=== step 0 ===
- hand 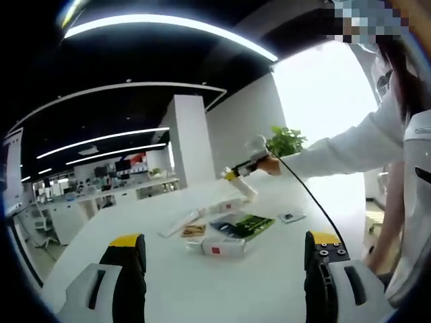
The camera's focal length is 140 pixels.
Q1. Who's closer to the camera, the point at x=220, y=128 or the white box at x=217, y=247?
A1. Looks like the white box at x=217, y=247.

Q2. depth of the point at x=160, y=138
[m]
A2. Close to 4.47 meters.

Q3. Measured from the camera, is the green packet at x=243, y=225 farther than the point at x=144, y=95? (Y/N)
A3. N

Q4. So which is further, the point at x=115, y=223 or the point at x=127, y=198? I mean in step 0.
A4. The point at x=127, y=198, I'd say.

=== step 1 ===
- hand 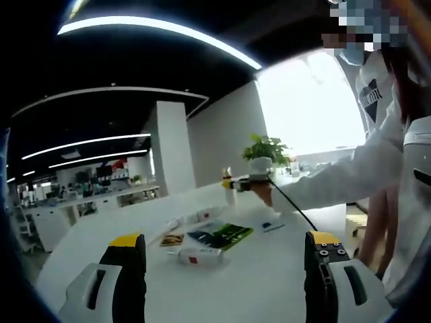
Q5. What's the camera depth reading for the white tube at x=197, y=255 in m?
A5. The camera is 0.23 meters from the white tube at x=197, y=255.

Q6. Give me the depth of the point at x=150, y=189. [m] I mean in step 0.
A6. I'd estimate 3.34 meters.

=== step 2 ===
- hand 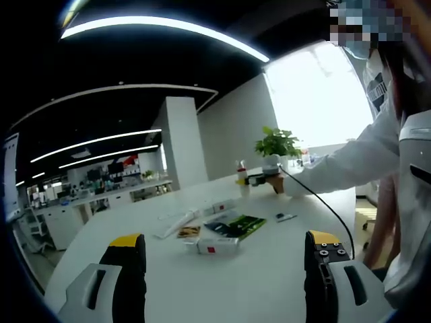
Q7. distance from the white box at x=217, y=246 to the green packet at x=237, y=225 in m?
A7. The distance is about 0.12 meters.

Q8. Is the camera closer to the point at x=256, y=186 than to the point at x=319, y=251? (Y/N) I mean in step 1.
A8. N

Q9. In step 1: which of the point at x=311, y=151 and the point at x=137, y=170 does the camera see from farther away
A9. The point at x=137, y=170 sits farther back.

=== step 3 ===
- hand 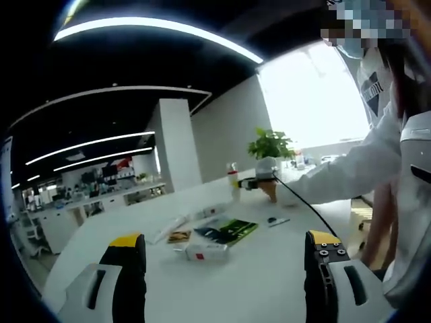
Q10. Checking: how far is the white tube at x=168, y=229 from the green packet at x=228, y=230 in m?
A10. My estimate is 0.18 meters.

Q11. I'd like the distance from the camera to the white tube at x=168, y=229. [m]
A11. Looks like 0.38 meters.

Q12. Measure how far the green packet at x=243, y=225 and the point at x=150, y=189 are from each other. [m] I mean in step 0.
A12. The distance is about 3.55 meters.

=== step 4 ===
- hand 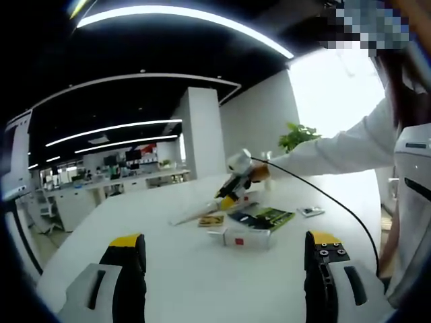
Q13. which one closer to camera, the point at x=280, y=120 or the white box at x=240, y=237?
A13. The white box at x=240, y=237 is in front.

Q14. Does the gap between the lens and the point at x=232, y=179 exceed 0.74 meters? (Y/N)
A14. N

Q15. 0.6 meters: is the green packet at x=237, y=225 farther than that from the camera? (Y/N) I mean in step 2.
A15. N

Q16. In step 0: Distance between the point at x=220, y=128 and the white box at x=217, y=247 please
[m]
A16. Best guess: 3.17 meters.

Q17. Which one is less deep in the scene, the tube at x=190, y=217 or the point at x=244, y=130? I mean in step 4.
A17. The tube at x=190, y=217, by the look of it.

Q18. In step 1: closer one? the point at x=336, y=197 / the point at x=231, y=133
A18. The point at x=336, y=197.

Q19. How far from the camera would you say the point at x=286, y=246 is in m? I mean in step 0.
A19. Estimated at 0.22 meters.

